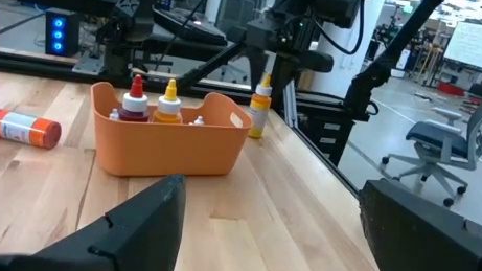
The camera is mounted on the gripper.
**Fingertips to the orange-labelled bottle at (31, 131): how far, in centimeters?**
42.2 cm

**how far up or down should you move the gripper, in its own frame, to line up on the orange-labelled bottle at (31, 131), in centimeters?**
down 9.0 cm

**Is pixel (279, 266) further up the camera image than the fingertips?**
no

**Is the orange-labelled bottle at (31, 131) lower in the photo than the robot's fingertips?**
no

